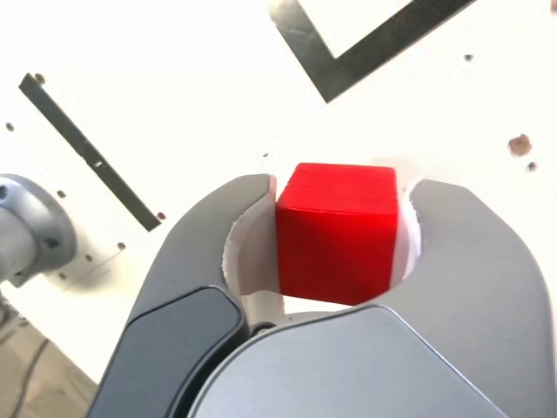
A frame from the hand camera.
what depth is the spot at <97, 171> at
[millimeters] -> 281 millimetres
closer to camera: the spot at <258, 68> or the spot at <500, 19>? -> the spot at <500, 19>
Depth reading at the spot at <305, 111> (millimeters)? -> 208 millimetres
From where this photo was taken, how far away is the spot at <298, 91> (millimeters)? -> 204 millimetres
